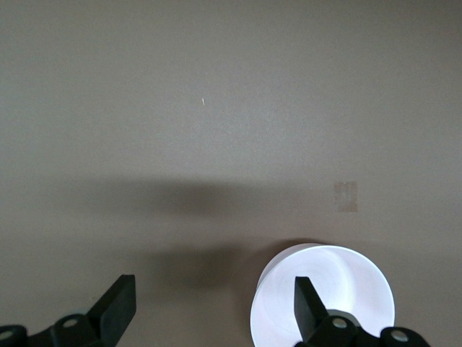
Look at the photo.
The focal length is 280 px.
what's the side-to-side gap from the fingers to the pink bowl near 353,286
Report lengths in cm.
right: 12.4 cm
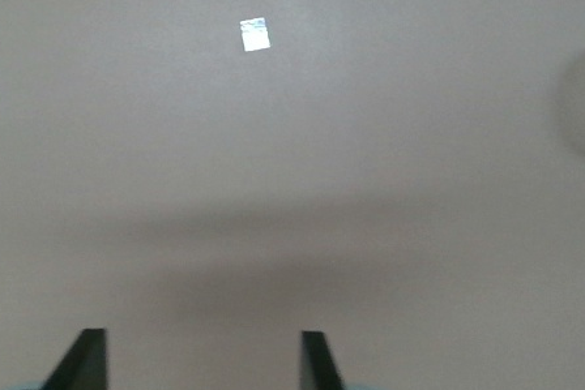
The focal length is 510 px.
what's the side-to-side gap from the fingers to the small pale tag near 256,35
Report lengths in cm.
right: 3.1 cm
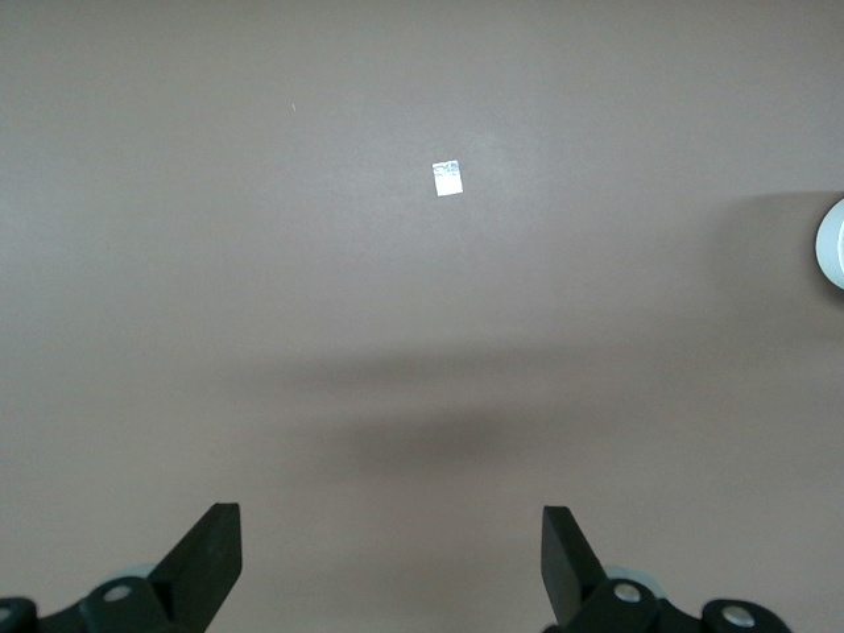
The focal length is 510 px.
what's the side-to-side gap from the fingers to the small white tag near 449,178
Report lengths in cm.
right: 3.2 cm
